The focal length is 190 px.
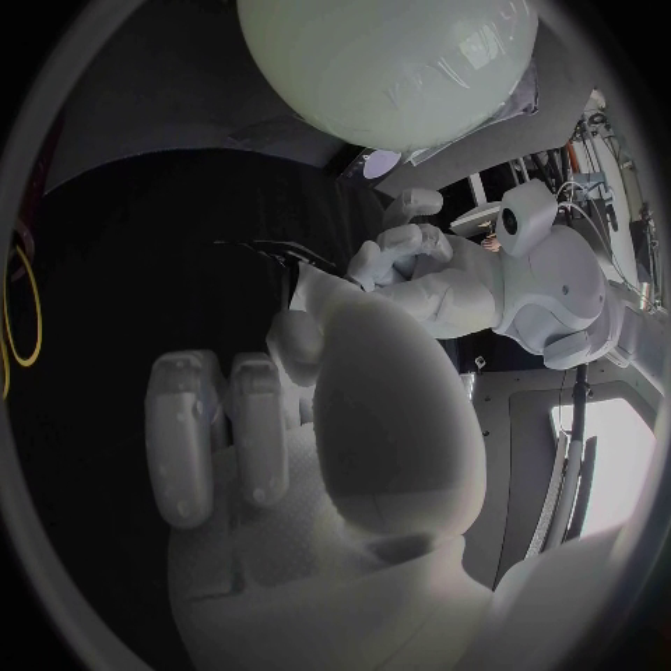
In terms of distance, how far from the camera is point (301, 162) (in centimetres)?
28.5

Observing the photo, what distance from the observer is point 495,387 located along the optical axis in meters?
1.94

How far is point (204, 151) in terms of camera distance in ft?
0.55

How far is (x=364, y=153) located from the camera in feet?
0.85

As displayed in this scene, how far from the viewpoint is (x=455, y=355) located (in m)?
2.28

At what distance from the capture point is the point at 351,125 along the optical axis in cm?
6.9

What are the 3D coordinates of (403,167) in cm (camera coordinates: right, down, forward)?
(17.8, -32.9, 37.0)

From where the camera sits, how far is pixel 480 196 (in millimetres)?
1084

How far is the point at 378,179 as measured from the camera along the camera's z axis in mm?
351

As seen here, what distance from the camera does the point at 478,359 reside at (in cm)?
233.3

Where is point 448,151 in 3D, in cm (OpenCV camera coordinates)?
(28.4, -35.6, 31.9)
